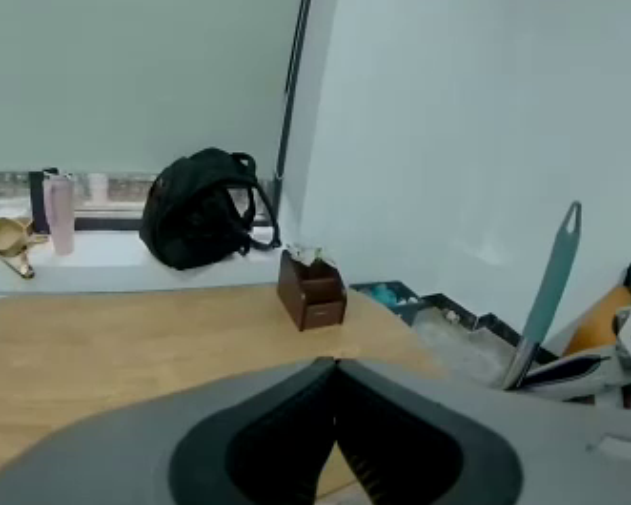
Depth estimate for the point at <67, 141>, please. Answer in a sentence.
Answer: The point at <67, 141> lies at roughly 76.8 centimeters from the camera.
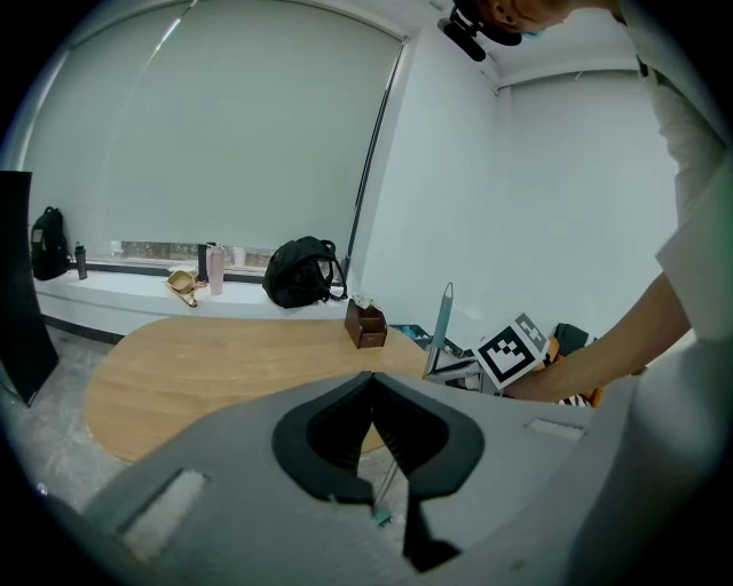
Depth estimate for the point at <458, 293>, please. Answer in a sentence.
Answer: The point at <458, 293> lies at roughly 142.4 centimeters from the camera.
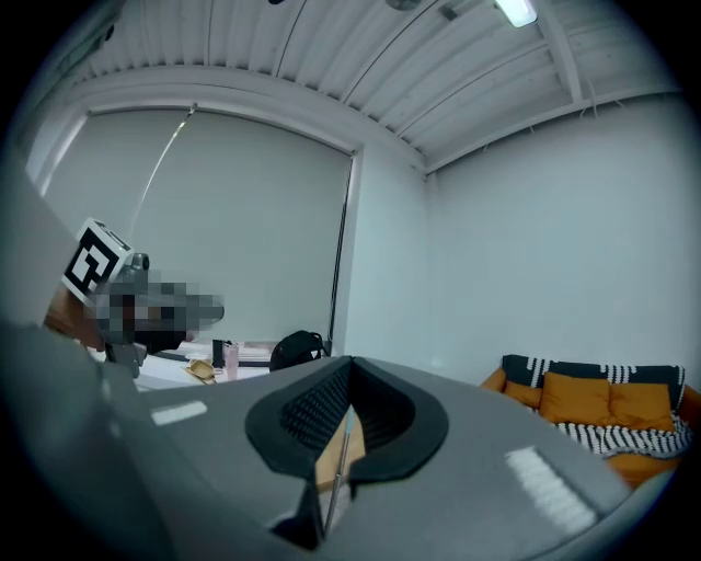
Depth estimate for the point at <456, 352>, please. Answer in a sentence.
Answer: The point at <456, 352> lies at roughly 138.9 centimeters from the camera.
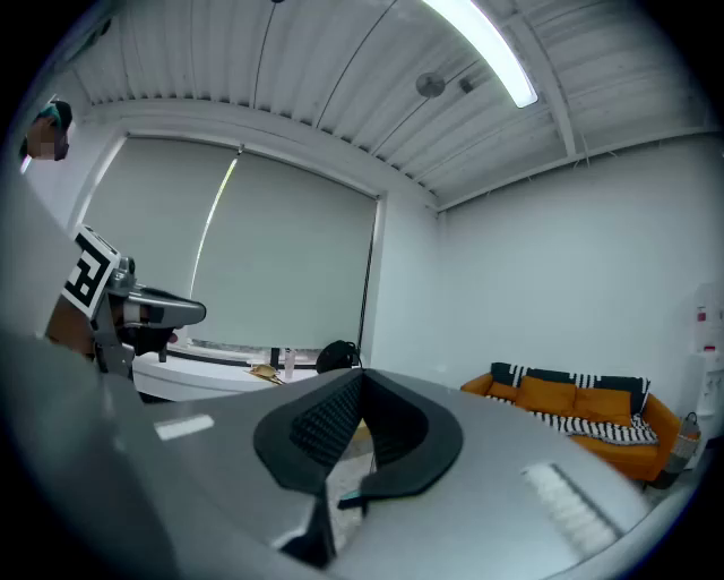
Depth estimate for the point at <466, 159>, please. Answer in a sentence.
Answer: The point at <466, 159> lies at roughly 154.7 centimeters from the camera.
